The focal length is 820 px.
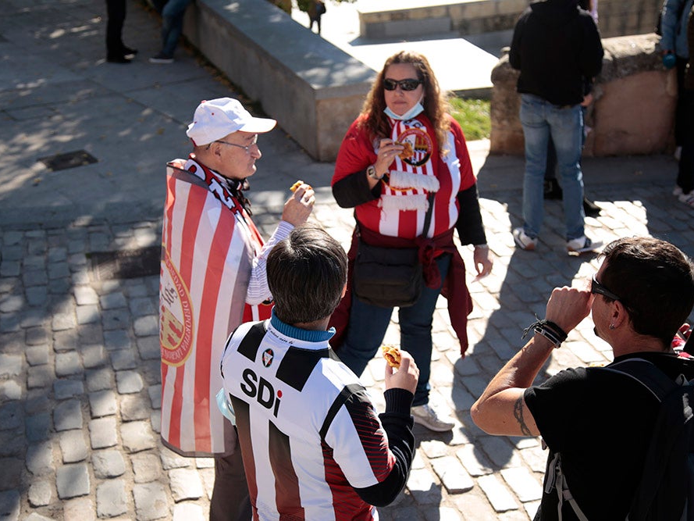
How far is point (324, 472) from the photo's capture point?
7.87 feet

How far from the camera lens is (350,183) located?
3997 millimetres

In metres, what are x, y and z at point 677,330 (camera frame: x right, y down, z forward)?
(0.97, 0.20, 2.42)

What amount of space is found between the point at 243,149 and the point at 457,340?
2.40 meters

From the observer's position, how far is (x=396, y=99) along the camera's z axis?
3999 mm

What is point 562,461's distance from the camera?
2.39m

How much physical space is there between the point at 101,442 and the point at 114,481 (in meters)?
0.32

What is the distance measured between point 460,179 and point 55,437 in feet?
8.29

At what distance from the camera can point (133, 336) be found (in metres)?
5.21

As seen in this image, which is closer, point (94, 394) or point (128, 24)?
point (94, 394)

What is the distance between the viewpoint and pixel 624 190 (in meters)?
7.35

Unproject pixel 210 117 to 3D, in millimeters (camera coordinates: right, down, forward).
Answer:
(-566, -592, 3396)

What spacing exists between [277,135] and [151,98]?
1.82 metres

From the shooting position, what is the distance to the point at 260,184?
739cm

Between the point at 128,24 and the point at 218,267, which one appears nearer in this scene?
the point at 218,267

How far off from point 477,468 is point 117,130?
5.81 meters

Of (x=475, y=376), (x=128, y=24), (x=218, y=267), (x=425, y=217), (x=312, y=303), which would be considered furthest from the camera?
(x=128, y=24)

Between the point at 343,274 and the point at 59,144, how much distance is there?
21.0ft

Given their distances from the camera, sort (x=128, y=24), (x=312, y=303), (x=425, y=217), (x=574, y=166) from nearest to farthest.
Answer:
(x=312, y=303) → (x=425, y=217) → (x=574, y=166) → (x=128, y=24)

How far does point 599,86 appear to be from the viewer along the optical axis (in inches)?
303

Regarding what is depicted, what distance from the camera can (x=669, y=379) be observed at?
2.27 meters

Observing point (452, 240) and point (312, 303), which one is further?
point (452, 240)

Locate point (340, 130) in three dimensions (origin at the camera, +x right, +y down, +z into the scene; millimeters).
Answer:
(-60, -1237, 7832)
